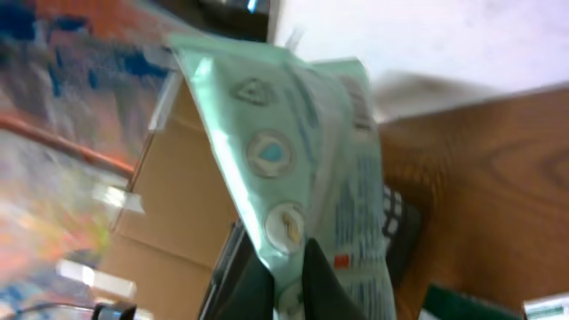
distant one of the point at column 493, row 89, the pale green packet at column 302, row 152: the point at column 493, row 89
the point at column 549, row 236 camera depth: 28.3 cm
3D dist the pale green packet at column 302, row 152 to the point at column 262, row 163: 1.4 cm
